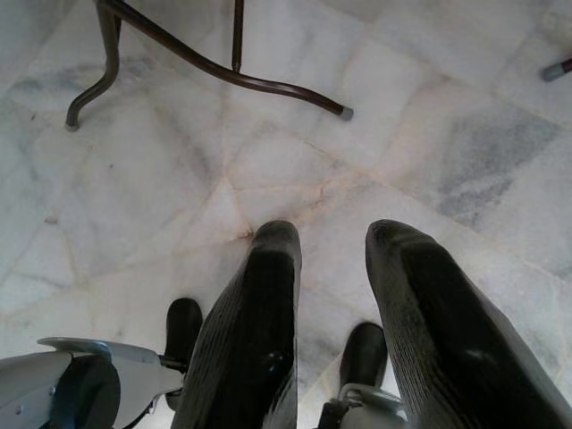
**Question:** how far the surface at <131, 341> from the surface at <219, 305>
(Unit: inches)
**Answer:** Approximately 29 inches.

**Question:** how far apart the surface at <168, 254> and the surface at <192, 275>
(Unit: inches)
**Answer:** Approximately 3 inches.

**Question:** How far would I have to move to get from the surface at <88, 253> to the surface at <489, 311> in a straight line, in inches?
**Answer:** Approximately 33 inches.

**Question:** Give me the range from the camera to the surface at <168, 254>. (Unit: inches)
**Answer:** Approximately 28 inches.

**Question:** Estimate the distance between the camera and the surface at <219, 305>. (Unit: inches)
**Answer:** Approximately 3 inches.

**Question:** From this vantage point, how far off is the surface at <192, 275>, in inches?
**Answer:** Approximately 28 inches.

